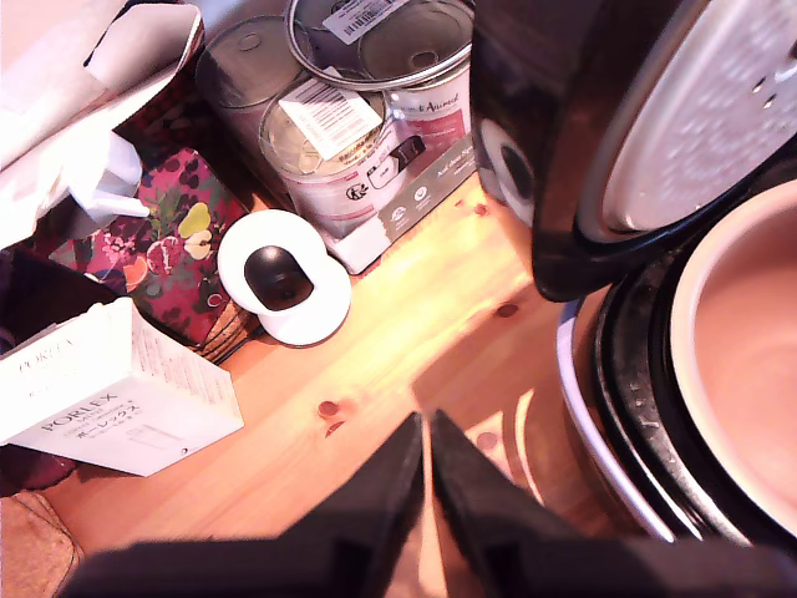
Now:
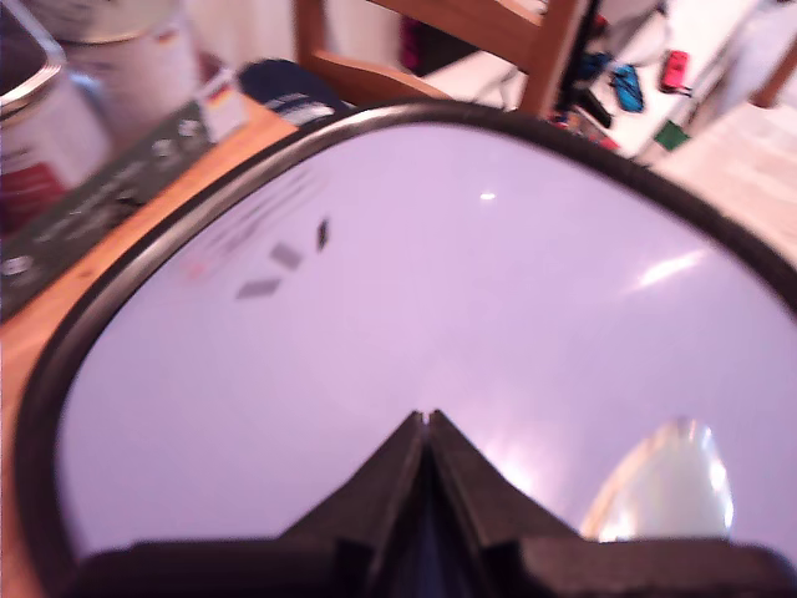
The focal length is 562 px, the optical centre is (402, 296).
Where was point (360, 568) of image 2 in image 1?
on the gripper
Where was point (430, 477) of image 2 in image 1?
on the gripper
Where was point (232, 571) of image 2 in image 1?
on the gripper
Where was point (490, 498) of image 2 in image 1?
on the gripper
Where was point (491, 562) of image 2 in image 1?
on the gripper
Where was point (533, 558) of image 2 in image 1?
on the gripper
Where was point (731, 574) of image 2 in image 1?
on the gripper
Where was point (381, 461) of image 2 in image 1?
on the gripper
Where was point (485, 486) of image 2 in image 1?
on the gripper
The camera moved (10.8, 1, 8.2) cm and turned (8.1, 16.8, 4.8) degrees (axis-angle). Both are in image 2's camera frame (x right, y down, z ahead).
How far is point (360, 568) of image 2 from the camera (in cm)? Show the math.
Match in image 1: it moves with the camera, so can't triangulate
Depth by eye ≈ 6.6 cm
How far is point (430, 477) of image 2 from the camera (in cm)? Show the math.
Match in image 1: it moves with the camera, so can't triangulate
Depth by eye ≈ 11.6 cm
